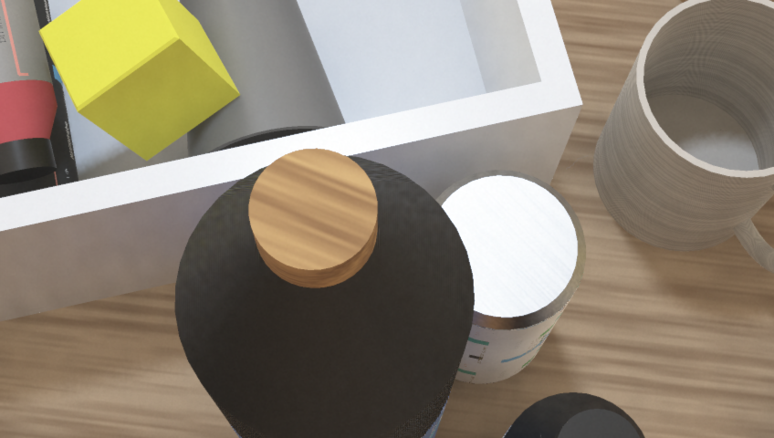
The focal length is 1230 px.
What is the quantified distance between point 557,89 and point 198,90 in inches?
6.04

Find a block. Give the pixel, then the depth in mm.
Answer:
(139,69), 501 mm

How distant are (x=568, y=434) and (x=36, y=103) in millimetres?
270

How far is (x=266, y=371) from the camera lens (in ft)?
1.08

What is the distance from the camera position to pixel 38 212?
19.11 inches

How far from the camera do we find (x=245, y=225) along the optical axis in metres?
0.32

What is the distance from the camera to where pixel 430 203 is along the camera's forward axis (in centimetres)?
36.3

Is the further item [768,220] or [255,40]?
[768,220]

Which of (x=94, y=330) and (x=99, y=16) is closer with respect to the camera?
(x=99, y=16)

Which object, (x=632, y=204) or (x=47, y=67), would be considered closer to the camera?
(x=47, y=67)

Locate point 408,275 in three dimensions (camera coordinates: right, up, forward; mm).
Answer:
(6, -15, 323)

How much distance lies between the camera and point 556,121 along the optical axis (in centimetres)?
51.5

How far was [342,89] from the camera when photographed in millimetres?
631

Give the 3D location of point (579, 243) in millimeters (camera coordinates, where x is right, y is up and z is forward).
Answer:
(76, -10, 483)

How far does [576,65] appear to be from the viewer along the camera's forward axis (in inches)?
25.20

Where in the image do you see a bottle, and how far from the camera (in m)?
(326, 301), 0.305 m

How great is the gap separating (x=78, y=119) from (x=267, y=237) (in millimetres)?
368

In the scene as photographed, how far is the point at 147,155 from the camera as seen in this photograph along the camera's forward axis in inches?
21.63

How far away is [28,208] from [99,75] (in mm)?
62
